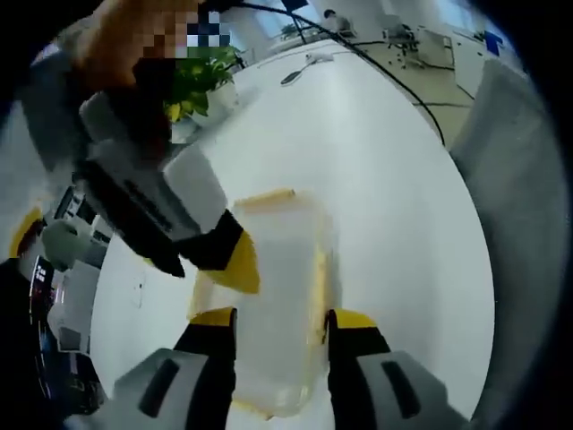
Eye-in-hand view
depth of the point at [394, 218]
17.7 cm
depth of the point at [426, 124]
21.1 cm
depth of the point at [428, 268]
13.7 cm
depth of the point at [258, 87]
65.0 cm
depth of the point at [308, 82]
46.2 cm
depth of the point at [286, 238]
22.3 cm
